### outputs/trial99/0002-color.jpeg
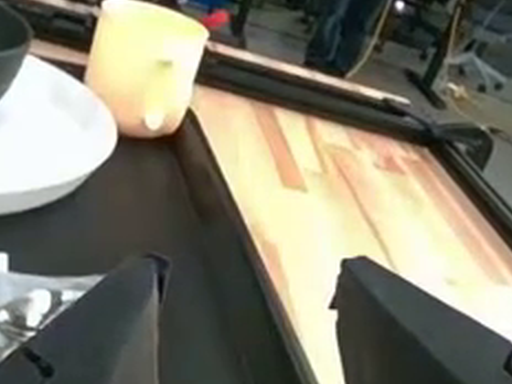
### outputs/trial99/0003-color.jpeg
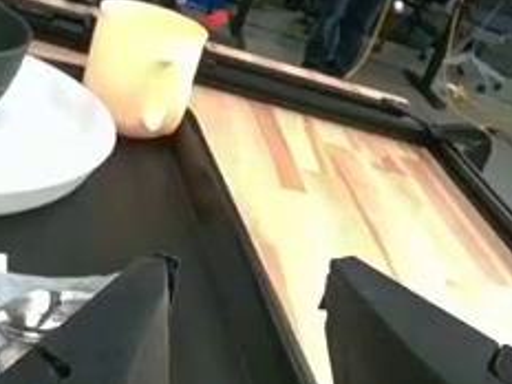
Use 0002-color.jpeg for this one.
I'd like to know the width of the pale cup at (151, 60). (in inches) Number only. 3.3
